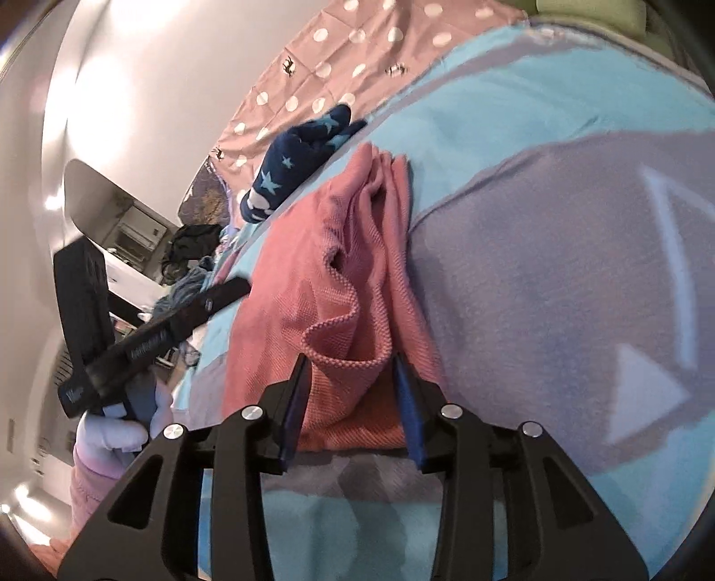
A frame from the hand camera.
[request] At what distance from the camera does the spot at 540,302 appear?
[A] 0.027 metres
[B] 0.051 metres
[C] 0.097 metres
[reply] [C]
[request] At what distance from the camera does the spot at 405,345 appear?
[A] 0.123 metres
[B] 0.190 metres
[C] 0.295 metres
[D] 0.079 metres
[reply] [A]
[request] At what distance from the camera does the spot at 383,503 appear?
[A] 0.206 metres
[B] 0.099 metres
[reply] [B]
